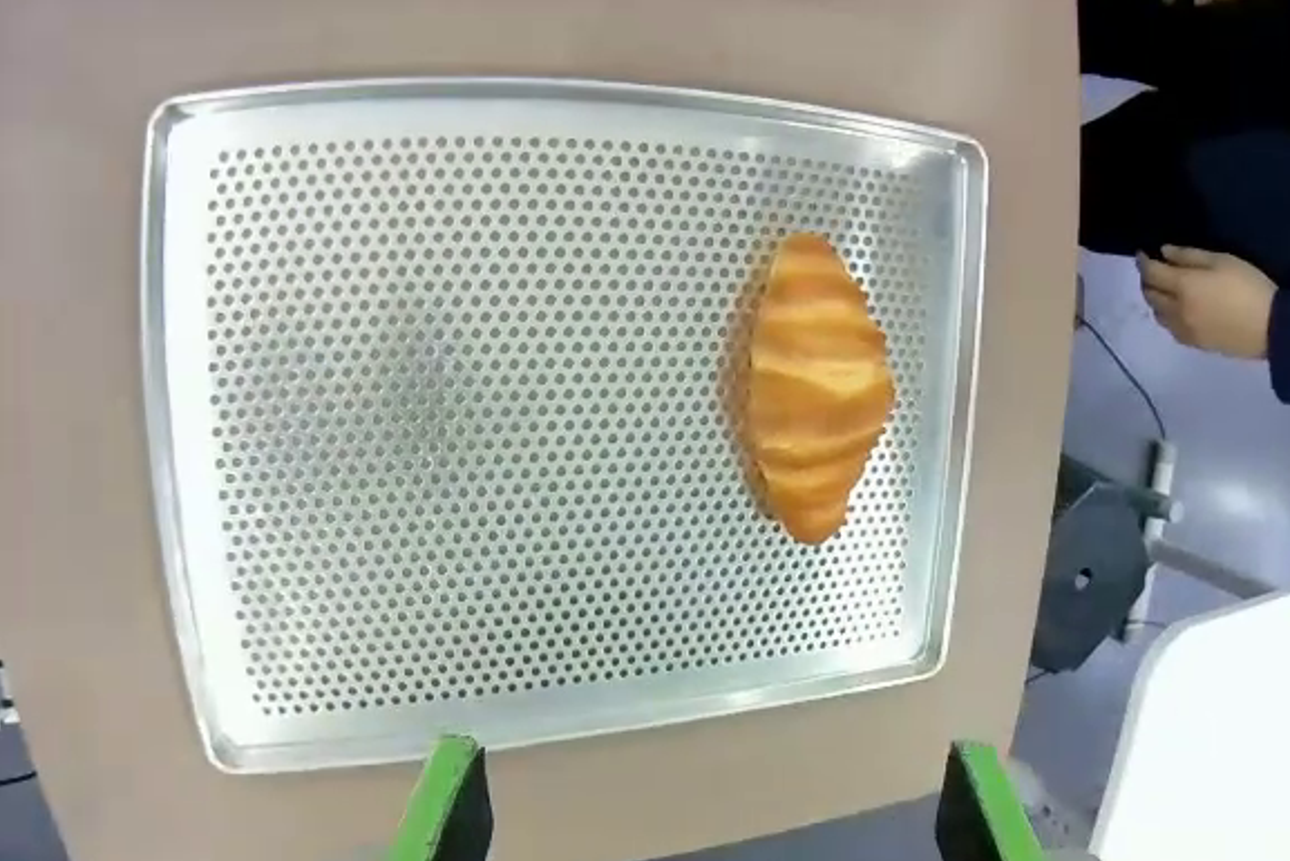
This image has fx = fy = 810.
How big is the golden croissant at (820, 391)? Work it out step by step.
True size: about 14.1 cm
Edges: (810, 542), (830, 243)
Size in the image = sqrt((830 - 810)^2 + (542 - 243)^2) = 300 px
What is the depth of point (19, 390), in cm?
26.1
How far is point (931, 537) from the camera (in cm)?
44.7
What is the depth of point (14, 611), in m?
0.281
